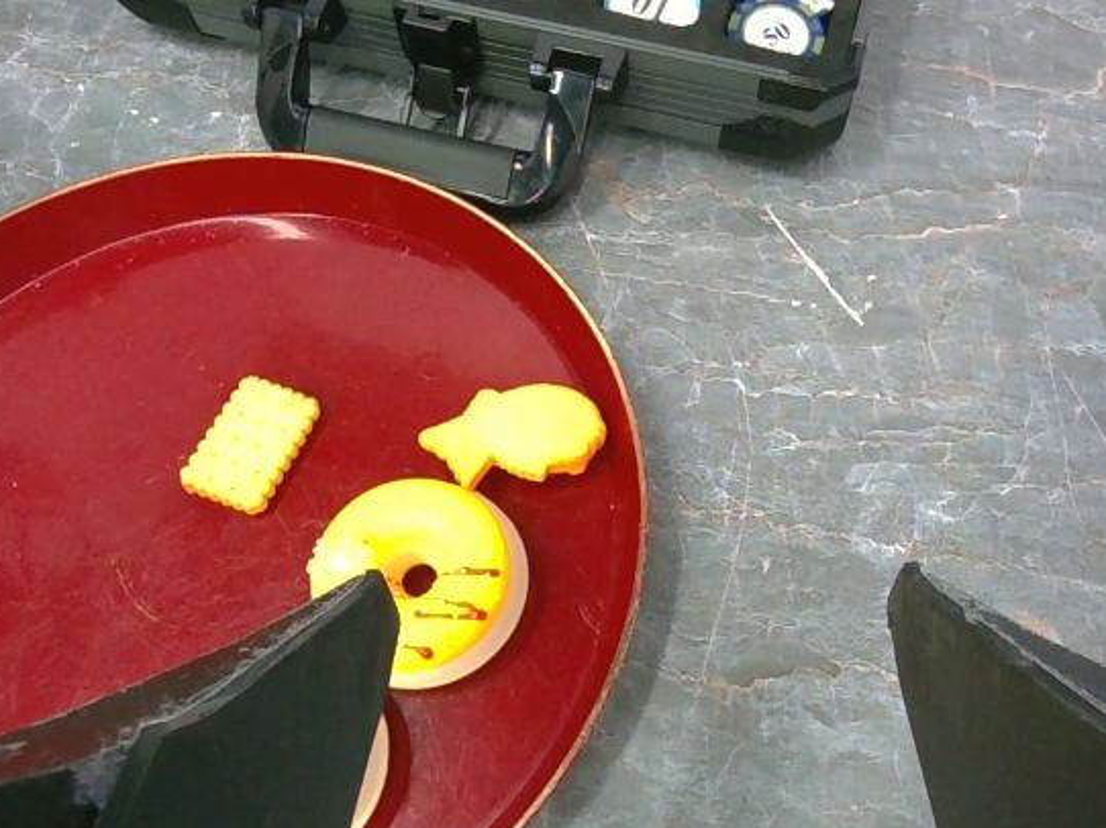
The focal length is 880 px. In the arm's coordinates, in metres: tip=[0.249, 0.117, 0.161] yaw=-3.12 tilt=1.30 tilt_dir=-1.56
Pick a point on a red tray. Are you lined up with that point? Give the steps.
Red tray: pixel (21, 576)
Going straight down, the gripper lands at: (634, 728)
Gap right in the picture ≈ -0.211 m
Gap up in the picture ≈ 0.051 m
Picture right, in the arm's axes = (cos(yaw), sin(yaw)) = (cos(-3.12), sin(-3.12)) = (-1.000, -0.022)
Picture up, in the arm's axes = (-sin(yaw), cos(yaw)) = (0.022, -1.000)
Move = gap right × picture right + gap up × picture up = -0.211 × (-1.000, -0.022) + 0.051 × (0.022, -1.000) = (0.212, -0.046) m
Target = tip + move = (0.249, 0.117) + (0.212, -0.046) = (0.461, 0.071) m
Length of the move = √(0.212² + (-0.046)²) = 0.217 m
Lined up (within 0.02 m)? 0.217 ≥ 0.02, so no
